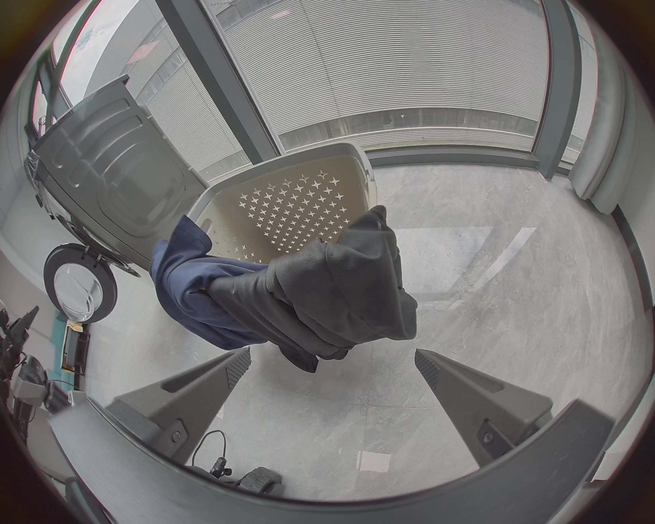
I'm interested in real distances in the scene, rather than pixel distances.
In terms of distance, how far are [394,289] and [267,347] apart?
1.591 ft

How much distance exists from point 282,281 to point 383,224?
0.11 meters

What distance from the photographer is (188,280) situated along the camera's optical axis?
0.670 ft

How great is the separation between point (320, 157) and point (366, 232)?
0.24 metres

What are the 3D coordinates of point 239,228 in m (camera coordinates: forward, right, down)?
(0.454, -0.242, -0.094)

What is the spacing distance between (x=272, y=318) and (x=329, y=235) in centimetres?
32.7

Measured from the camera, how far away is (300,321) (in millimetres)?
236

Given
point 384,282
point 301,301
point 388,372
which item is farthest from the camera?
point 388,372

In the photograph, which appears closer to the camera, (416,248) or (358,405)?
(358,405)

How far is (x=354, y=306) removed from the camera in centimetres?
16.8

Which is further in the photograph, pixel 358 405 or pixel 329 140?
pixel 329 140

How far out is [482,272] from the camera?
1.380 ft

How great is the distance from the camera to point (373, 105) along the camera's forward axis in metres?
0.61

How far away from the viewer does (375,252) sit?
135mm

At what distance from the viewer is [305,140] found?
80.1 cm

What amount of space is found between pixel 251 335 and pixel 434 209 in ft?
2.32

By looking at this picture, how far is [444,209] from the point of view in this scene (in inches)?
22.45

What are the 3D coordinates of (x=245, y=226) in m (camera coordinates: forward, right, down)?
(0.463, -0.230, -0.100)

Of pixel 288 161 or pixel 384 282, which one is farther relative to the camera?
pixel 288 161

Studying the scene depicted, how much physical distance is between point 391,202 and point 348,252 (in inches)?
24.10

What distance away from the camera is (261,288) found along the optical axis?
20.3cm

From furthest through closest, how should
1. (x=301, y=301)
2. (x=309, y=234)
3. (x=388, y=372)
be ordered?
(x=309, y=234) → (x=388, y=372) → (x=301, y=301)

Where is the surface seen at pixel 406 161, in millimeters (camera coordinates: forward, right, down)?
(741, 379, -485)
